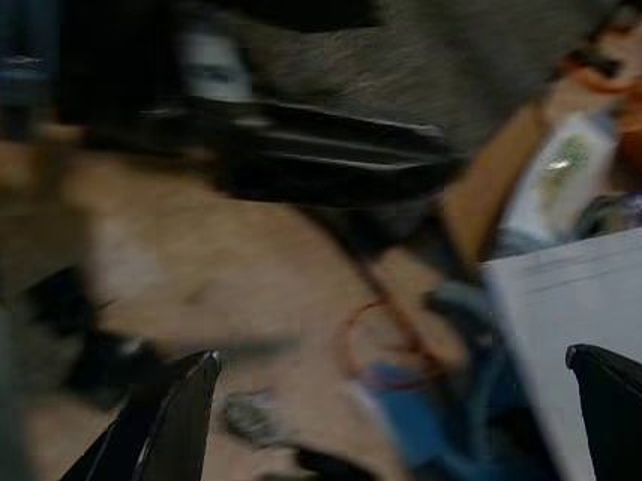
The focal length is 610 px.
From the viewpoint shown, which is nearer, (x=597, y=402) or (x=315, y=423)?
(x=597, y=402)

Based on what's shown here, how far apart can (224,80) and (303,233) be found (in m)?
0.110

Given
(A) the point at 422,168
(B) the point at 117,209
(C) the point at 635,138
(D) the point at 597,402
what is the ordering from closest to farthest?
(D) the point at 597,402, (A) the point at 422,168, (B) the point at 117,209, (C) the point at 635,138

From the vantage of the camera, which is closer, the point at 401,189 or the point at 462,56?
the point at 401,189

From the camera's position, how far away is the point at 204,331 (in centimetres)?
19.9

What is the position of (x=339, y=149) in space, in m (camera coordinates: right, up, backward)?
(0.004, 0.021, -0.144)

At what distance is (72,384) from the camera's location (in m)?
0.174

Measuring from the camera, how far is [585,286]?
0.557ft

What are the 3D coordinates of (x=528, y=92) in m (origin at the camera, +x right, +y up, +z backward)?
(0.092, 0.065, -0.271)

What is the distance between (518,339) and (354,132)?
0.071 metres

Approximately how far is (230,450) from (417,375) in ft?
0.245

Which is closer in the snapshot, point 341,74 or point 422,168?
point 422,168

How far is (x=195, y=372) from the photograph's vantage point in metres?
0.098

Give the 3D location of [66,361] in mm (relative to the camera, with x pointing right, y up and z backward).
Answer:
(-74, -35, -177)

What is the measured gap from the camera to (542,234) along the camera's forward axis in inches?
10.08

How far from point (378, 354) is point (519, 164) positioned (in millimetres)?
141

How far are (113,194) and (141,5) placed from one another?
9.7 cm

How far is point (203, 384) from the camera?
10.2cm

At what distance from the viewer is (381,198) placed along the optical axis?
15.9 centimetres

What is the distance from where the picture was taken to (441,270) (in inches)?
9.90

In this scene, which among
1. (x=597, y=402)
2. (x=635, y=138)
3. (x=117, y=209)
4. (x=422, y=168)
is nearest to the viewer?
(x=597, y=402)

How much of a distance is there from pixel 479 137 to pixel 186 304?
13.7 centimetres

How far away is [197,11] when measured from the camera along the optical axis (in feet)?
0.463
